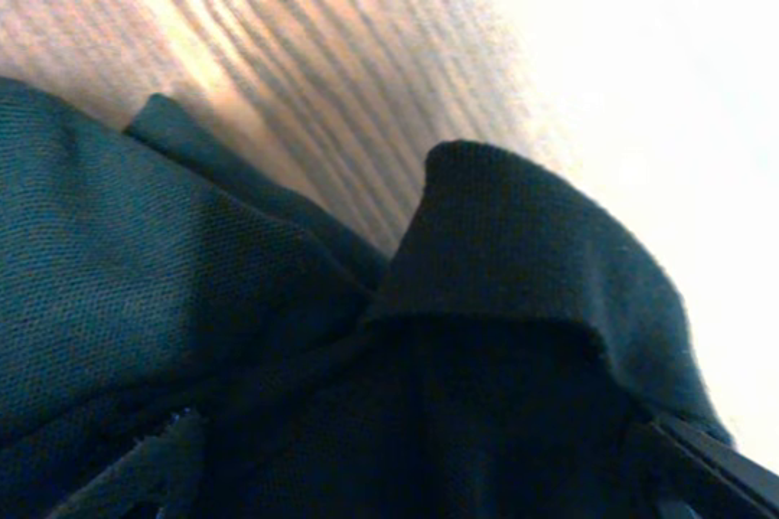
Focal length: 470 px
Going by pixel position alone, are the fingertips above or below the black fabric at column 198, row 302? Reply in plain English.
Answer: The fingertips appear below the black fabric at column 198, row 302 in the 2D image.
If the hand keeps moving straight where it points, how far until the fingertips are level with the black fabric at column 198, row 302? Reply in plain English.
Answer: The gripper's remaining advance to be level with the black fabric at column 198, row 302 is 0.6 inches.
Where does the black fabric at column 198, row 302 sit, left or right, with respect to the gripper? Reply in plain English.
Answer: Measured against the claw, the black fabric at column 198, row 302 lies left.
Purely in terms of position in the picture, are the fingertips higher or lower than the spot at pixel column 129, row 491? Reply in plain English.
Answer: In the picture, the fingertips appear higher than the spot at pixel column 129, row 491.
